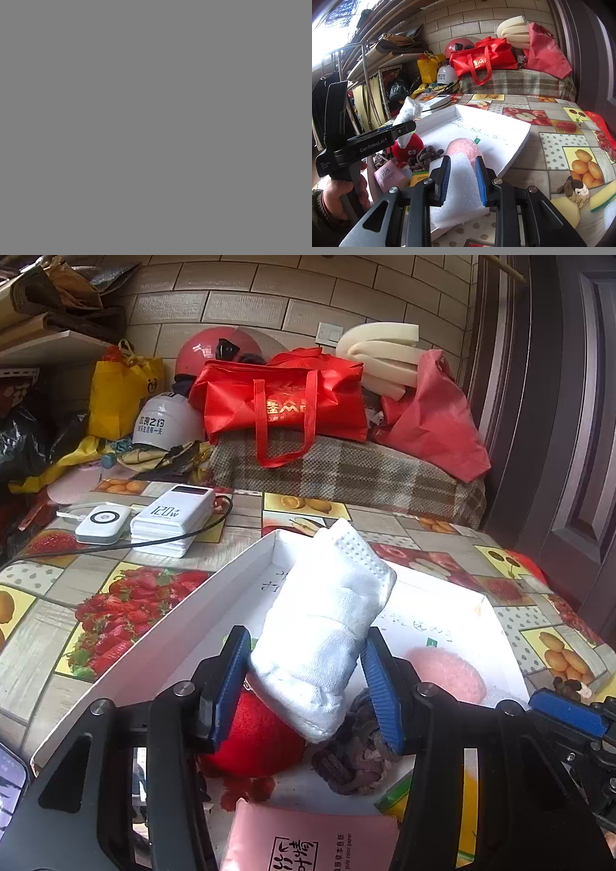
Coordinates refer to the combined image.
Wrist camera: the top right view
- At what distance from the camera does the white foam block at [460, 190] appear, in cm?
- 11.1 centimeters
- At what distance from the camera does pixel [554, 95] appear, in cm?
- 47.9 centimeters
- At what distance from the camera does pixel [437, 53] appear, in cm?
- 97.5 centimeters
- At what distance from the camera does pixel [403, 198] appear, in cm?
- 6.2 centimeters
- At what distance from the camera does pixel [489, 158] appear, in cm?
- 21.1 centimeters
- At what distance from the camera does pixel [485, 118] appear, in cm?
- 29.8 centimeters
